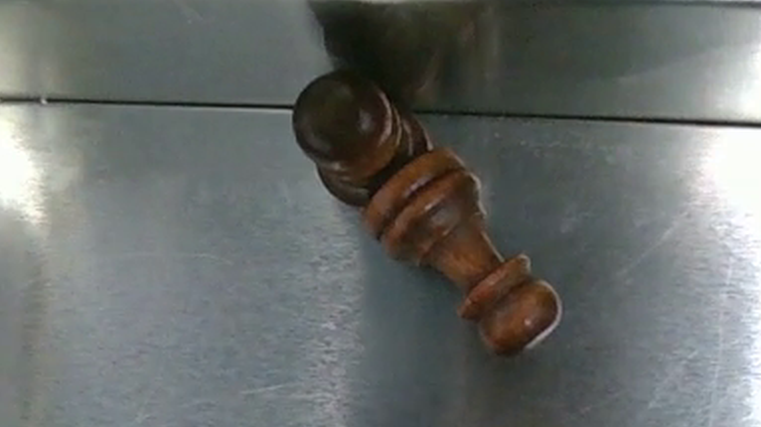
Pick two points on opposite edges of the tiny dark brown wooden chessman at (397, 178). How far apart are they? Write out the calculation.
Real size ≈ 4.2 cm
Edge pixels: (308, 86), (547, 333)
Size in the image = √((547 - 308)² + (333 - 86)²) = 344 px
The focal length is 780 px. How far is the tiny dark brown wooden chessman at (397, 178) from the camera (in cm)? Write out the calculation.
Depth = focal length · real size / size in the image = 780 · 4.2 / 344 = 9.5 cm
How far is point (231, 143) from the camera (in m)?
0.118
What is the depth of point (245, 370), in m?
0.116
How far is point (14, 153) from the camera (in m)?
0.121
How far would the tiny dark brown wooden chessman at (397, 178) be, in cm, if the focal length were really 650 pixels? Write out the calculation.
Depth = focal length · real size / size in the image = 650 · 4.2 / 344 = 7.9 cm
